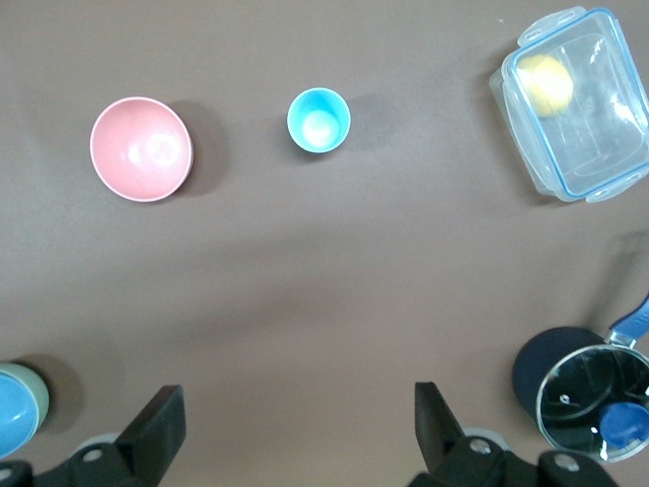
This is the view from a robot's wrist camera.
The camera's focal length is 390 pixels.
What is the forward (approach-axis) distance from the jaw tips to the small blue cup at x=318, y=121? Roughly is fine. around 41 centimeters
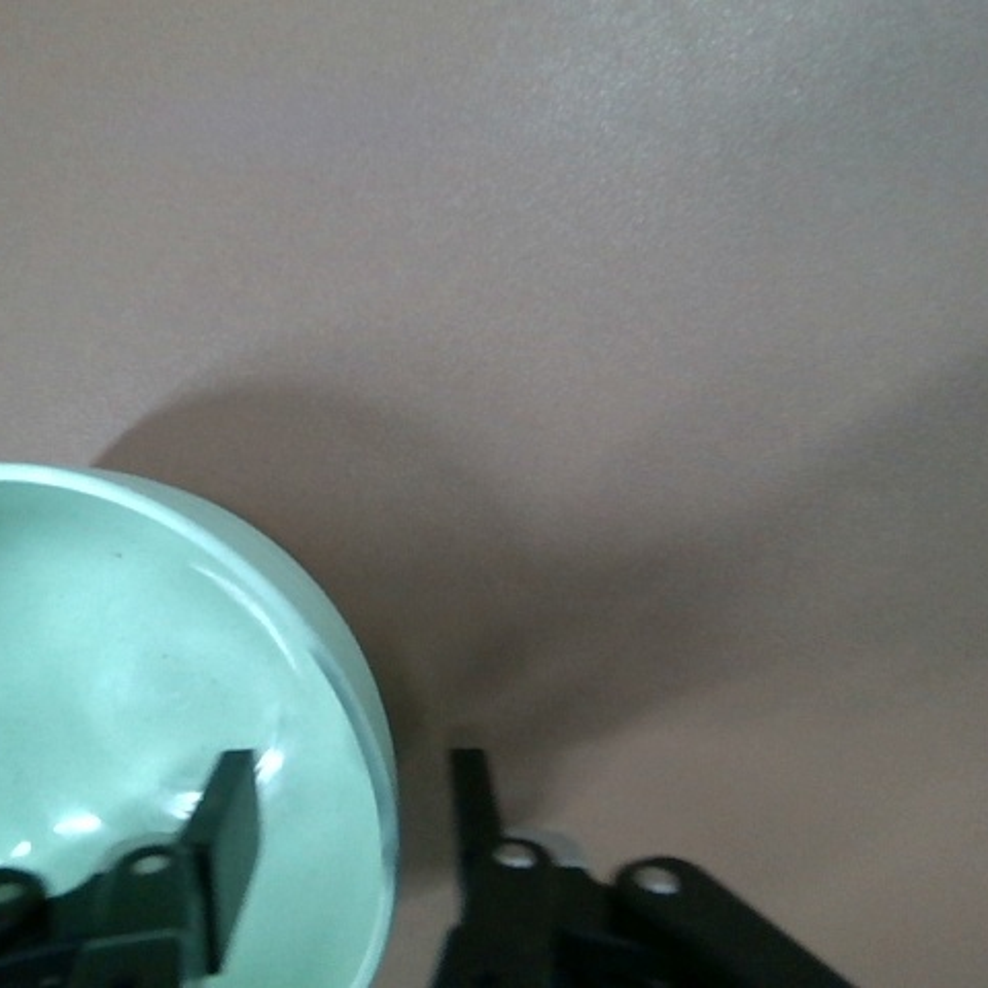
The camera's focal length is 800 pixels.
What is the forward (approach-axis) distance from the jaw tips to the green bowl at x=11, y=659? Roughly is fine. around 2 centimeters
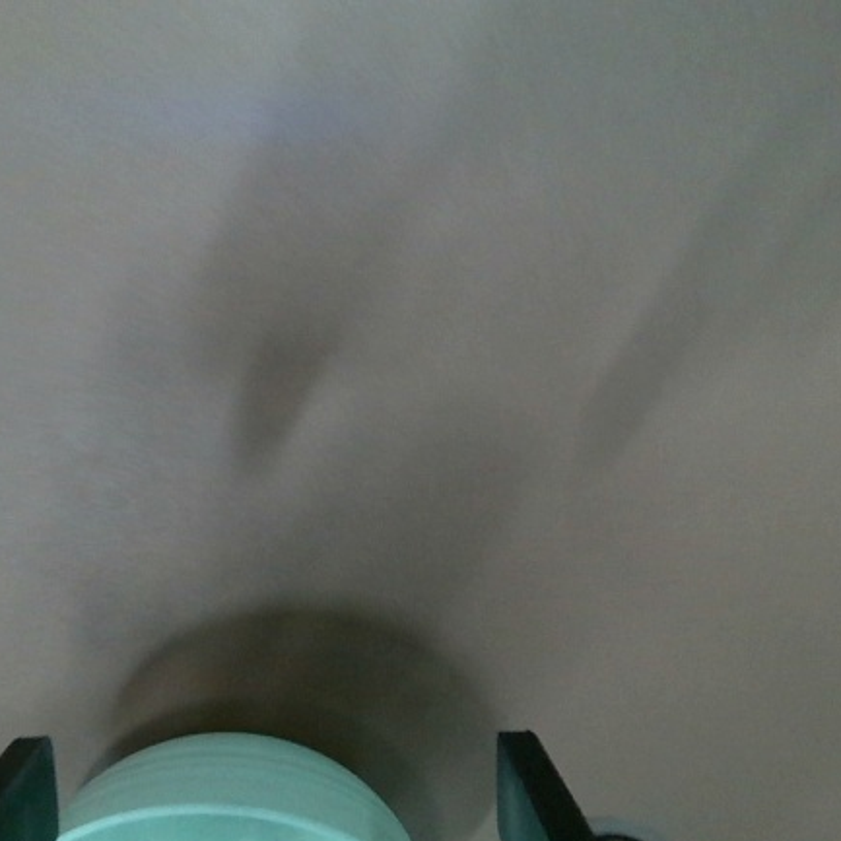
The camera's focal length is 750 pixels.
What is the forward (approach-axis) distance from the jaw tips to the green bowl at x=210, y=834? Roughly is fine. around 8 centimeters
